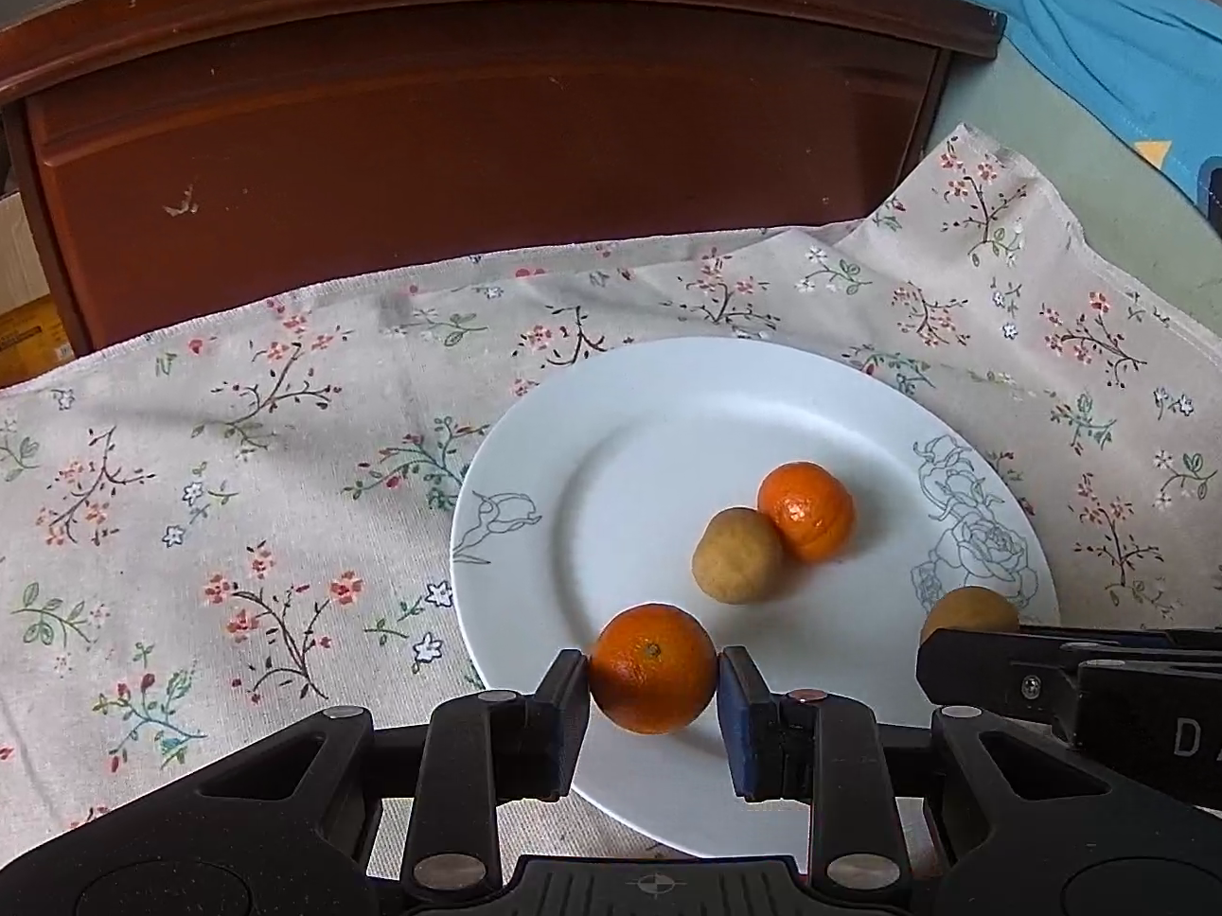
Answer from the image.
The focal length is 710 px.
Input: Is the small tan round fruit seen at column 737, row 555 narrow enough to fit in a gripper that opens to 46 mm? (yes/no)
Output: yes
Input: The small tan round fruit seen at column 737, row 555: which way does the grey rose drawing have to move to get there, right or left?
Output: left
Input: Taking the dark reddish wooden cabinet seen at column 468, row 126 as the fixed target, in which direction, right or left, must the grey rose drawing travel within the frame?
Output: left
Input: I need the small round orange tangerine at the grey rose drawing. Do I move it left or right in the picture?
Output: right
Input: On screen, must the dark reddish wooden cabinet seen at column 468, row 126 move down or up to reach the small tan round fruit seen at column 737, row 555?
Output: down
